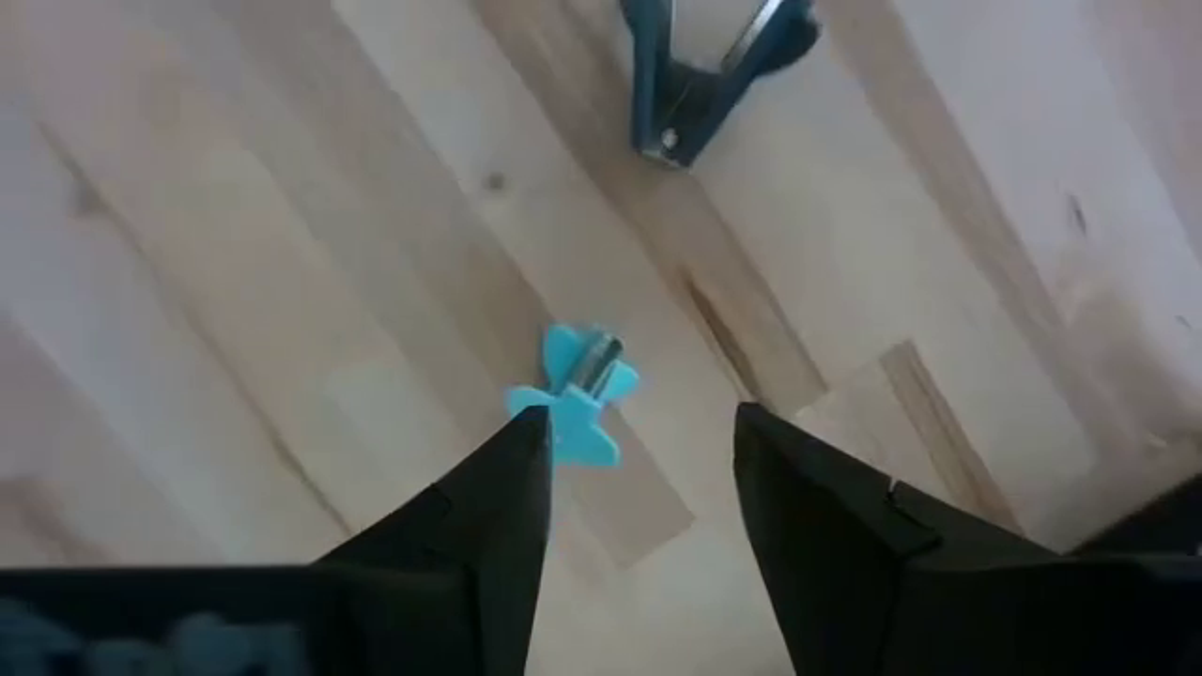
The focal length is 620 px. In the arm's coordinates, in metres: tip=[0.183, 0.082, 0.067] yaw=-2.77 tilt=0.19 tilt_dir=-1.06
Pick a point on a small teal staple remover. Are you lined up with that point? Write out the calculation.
Small teal staple remover: at (577, 384)
Spot straight below the gripper: (640, 350)
Error right in the image ~ -0.020 m
Error up in the image ~ -0.009 m
Image right, in the arm's axes = (cos(yaw), sin(yaw)) = (cos(-2.77), sin(-2.77)) = (-0.932, -0.363)
Image up, in the arm's axes = (-sin(yaw), cos(yaw)) = (0.363, -0.932)
Move = error right * image right + error up * image up = -0.020 * (-0.932, -0.363) + (-0.009) * (0.363, -0.932) = (0.015, 0.016) m
Target = tip + move = (0.183, 0.082) + (0.015, 0.016) = (0.198, 0.098) m
Distance to move = sqrt(0.015**2 + 0.016**2) = 0.022 m
Lined up (within 0.02 m)? 0.022 >= 0.02, so no
